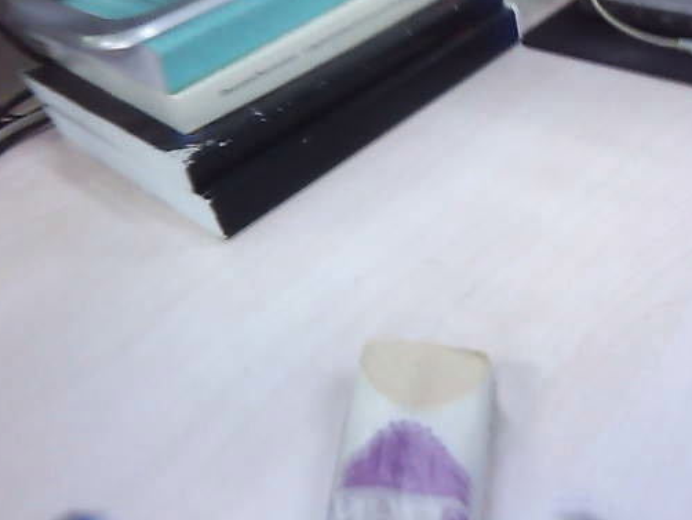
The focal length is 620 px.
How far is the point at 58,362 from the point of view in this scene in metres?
0.313

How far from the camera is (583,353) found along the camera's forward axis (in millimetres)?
263

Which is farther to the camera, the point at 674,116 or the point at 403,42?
the point at 403,42

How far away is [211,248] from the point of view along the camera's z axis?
1.179 feet

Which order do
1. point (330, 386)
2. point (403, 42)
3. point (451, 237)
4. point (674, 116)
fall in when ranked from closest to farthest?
point (330, 386) → point (451, 237) → point (674, 116) → point (403, 42)

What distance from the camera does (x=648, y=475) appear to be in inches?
8.62

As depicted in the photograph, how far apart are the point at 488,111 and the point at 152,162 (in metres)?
0.218

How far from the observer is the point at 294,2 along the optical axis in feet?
1.284

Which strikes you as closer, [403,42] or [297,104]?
[297,104]

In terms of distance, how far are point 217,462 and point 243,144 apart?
18.3cm

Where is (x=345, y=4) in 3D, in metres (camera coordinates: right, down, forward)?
(0.000, -0.166, 0.415)

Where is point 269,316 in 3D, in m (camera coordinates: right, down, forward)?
(-0.038, 0.028, 0.312)

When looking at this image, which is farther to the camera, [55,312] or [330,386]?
[55,312]

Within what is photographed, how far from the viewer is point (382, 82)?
42.1 centimetres

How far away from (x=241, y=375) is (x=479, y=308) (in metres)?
0.114

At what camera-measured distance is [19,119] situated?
500 mm

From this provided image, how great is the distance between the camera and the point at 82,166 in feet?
1.478

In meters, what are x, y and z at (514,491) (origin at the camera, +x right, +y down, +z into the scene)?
(0.062, 0.085, 0.224)

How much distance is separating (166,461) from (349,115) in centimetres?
23.8

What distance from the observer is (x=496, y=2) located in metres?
0.473

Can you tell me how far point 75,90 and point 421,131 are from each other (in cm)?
22.8

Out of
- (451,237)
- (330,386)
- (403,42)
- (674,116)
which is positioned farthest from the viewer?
(403,42)
